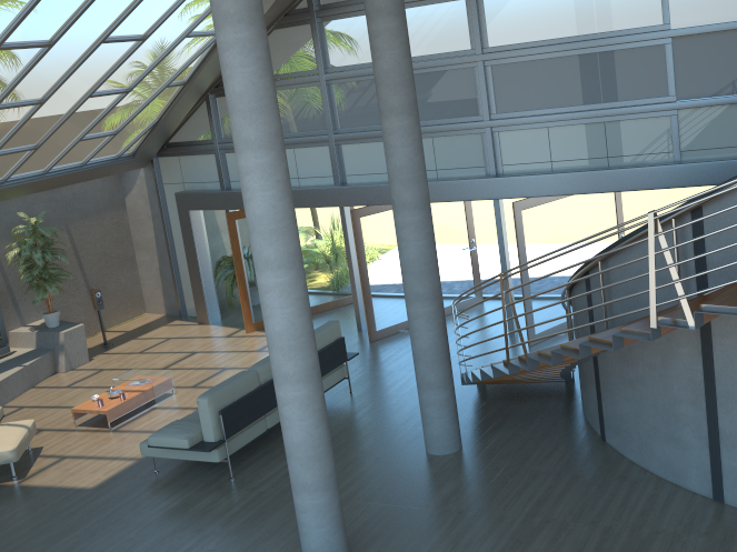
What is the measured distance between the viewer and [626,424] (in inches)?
362

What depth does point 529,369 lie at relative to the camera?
26.2 feet

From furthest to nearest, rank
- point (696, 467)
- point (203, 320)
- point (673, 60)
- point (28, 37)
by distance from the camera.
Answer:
point (203, 320)
point (673, 60)
point (28, 37)
point (696, 467)

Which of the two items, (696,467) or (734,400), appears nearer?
(734,400)

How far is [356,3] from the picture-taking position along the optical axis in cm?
1368

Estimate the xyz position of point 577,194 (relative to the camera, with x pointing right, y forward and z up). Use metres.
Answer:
(2.90, 13.52, 1.13)

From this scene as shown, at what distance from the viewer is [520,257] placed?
1287 cm

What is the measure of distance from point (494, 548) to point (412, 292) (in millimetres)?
2718

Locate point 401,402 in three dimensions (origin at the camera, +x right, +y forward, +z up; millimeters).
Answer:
(400, 11756, -1506)

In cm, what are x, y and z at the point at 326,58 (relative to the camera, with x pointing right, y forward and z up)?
(-61, 1426, 315)

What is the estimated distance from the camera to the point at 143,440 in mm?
11823

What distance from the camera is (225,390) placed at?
406 inches

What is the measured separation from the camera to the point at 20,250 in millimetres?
15182

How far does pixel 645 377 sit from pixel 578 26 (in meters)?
5.41

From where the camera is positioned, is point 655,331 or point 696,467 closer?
point 655,331

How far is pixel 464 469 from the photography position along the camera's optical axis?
965cm

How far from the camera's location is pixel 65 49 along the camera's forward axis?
37.5 feet

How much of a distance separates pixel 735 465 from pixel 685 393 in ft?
2.32

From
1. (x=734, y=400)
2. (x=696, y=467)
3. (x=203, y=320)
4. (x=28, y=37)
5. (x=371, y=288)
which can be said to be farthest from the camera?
(x=203, y=320)

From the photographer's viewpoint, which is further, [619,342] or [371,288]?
[371,288]

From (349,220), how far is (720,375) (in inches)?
307

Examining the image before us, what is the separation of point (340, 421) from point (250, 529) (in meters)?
2.55

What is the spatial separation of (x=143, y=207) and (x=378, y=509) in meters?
10.1
